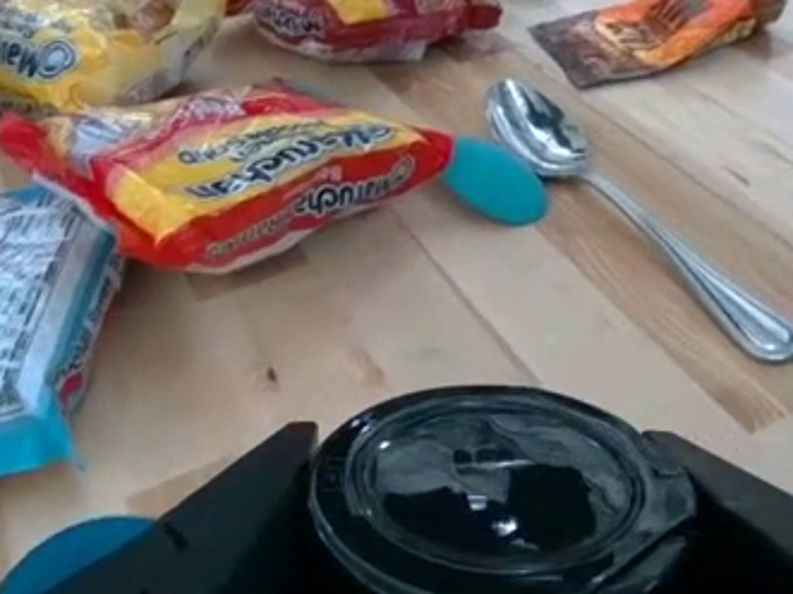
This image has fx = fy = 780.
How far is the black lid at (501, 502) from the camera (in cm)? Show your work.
Real size ≈ 4.0 cm
Opposite edges: (313, 485), (685, 519)
Size in the image = sqrt((685 - 313)^2 + (519 - 485)^2) = 374 px
Distance from the camera = focal length * real size / size in the image = 780 * 4.0 / 374 = 8.3 cm
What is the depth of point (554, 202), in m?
0.329
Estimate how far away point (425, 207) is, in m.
0.332
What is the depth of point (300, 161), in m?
0.279
